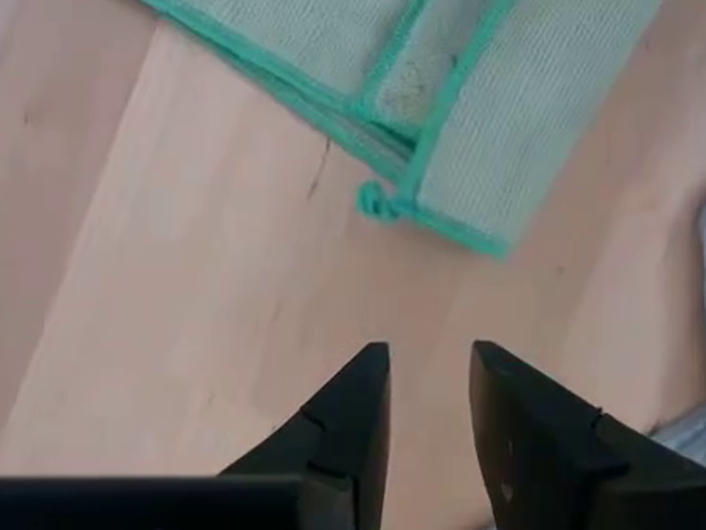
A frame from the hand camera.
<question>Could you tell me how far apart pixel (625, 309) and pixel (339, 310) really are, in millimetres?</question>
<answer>114 millimetres</answer>
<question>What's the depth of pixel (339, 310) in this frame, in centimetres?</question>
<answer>20.8 centimetres</answer>
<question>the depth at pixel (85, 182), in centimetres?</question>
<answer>20.3 centimetres</answer>
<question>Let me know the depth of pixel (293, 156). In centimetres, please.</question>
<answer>20.5 centimetres</answer>
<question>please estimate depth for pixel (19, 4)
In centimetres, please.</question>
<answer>20.0 centimetres</answer>
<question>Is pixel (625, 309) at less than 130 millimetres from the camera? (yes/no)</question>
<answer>no</answer>
